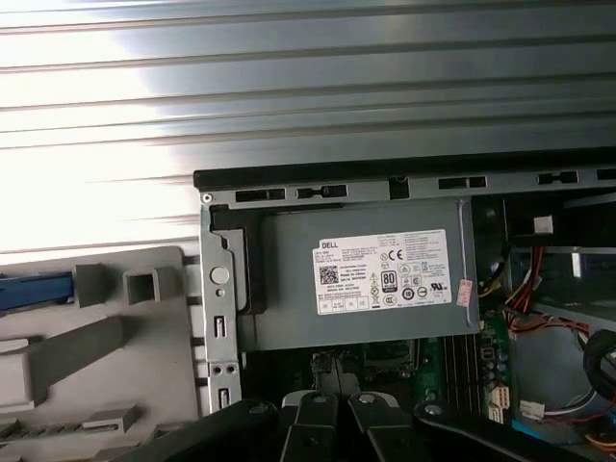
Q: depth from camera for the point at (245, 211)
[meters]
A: 0.206
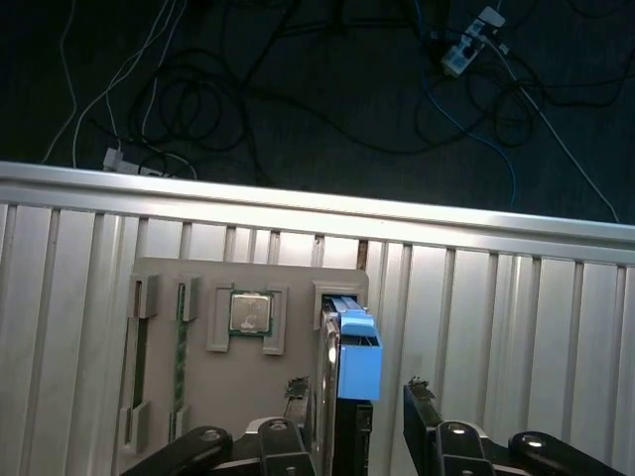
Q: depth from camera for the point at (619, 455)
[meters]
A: 0.351
